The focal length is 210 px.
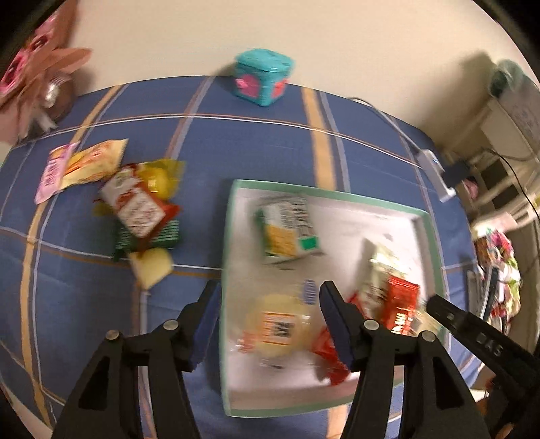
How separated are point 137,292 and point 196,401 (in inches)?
4.94

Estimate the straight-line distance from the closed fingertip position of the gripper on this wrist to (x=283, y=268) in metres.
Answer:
0.082

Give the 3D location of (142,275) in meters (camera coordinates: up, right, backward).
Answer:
(-0.036, -0.106, -0.149)

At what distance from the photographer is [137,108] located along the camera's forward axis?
0.264m

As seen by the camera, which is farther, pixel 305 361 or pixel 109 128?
pixel 109 128

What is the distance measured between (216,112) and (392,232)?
32.2cm

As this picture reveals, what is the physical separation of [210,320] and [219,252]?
0.121m

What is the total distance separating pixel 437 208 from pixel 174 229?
44.7 cm

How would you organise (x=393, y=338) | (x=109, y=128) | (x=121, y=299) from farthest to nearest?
(x=109, y=128) > (x=121, y=299) > (x=393, y=338)

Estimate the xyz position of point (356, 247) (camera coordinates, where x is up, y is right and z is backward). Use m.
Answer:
(-0.019, 0.108, -0.238)

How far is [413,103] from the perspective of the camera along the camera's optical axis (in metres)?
0.355

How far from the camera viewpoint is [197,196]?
0.735 ft

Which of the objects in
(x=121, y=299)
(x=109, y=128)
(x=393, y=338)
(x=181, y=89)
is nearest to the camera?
(x=393, y=338)

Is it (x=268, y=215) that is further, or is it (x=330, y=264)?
(x=330, y=264)

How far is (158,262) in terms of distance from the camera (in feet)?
0.547

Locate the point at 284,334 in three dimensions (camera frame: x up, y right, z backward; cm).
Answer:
(-7.9, 1.2, -14.6)

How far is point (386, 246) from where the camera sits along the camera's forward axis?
24.9 centimetres

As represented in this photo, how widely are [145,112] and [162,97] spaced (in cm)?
4.9

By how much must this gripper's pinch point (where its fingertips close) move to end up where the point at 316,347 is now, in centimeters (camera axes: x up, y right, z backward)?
(-6.2, 4.0, -2.1)

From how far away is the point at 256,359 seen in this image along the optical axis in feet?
0.567

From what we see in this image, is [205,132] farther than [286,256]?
Yes

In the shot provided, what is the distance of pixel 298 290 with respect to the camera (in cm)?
15.1

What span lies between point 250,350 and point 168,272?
10.9 centimetres

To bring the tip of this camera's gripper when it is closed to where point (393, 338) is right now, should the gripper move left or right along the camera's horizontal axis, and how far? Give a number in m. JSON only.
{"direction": "right", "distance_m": 0.050}

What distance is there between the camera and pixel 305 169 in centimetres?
26.7

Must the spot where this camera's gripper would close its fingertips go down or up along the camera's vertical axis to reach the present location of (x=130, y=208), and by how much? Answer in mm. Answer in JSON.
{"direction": "up", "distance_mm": 55}

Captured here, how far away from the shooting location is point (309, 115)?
1.047 feet
